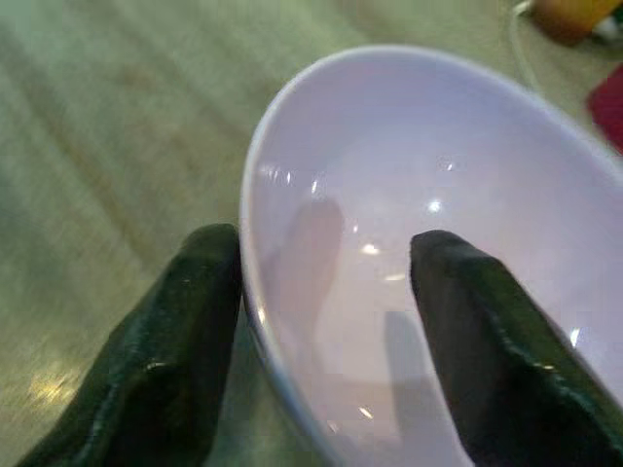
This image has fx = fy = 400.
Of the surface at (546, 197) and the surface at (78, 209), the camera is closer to the surface at (78, 209).
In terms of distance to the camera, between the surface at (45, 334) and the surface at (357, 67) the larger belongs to the surface at (357, 67).
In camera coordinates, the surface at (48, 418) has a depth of 0.100 metres.
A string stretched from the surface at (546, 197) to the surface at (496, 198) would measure 0.019 metres.
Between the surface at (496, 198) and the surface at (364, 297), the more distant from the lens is the surface at (496, 198).
